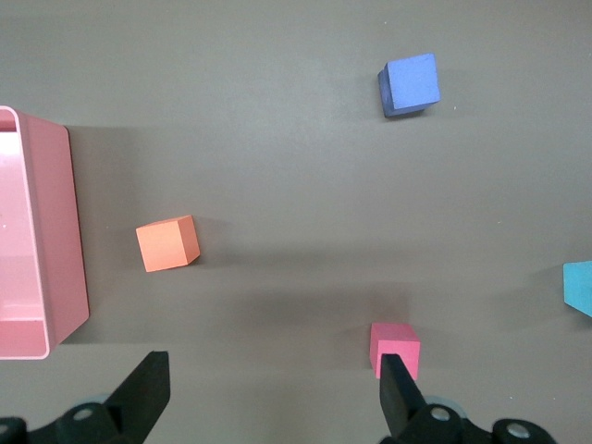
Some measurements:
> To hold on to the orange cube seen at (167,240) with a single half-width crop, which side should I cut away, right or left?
Right
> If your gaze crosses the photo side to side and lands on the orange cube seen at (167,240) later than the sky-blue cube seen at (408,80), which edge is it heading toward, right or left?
Left
